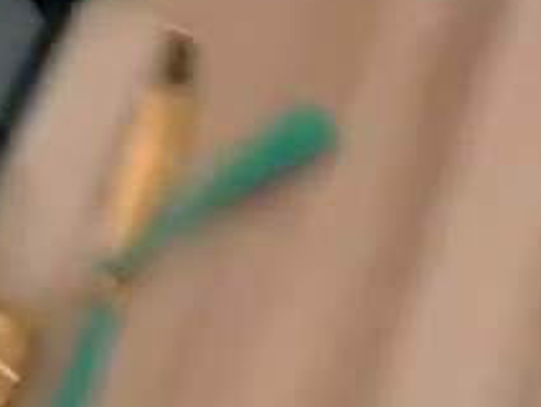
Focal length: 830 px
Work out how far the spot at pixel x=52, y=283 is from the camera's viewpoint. 320 millimeters
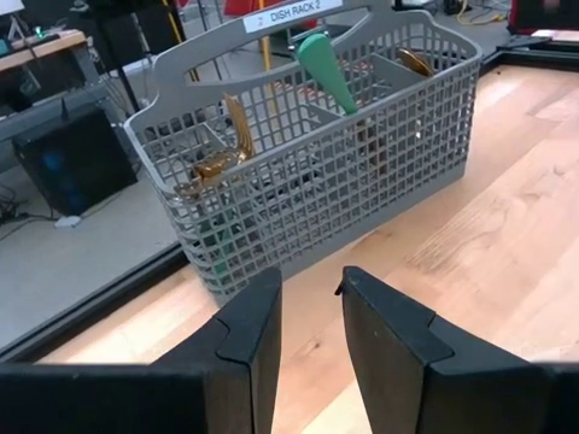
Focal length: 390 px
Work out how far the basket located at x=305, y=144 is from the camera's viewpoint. 305 millimeters
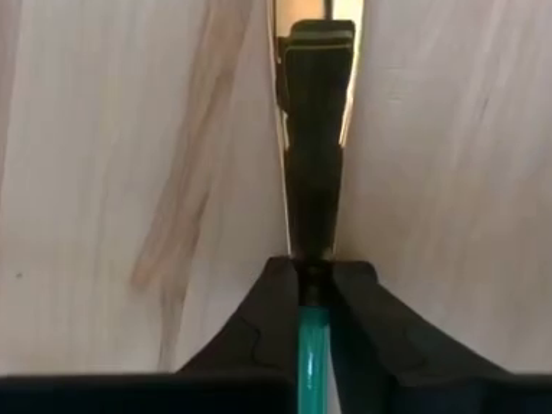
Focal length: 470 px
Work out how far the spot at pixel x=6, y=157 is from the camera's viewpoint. 74 millimeters
